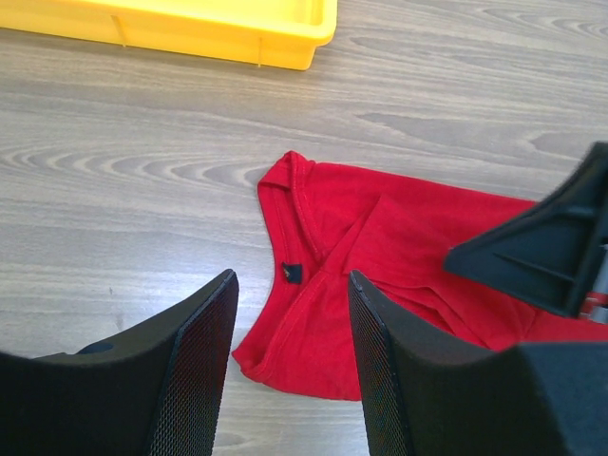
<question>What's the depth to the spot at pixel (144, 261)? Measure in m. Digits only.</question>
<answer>0.299</answer>
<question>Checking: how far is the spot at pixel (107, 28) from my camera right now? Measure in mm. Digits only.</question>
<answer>324</answer>
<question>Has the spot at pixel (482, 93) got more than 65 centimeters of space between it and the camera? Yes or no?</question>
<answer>No.</answer>
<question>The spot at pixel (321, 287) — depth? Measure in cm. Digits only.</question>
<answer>30.3</answer>
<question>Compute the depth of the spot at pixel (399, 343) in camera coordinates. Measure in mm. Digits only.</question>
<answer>77</answer>
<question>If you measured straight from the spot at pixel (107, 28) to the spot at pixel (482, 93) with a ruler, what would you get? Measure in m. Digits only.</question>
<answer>0.374</answer>
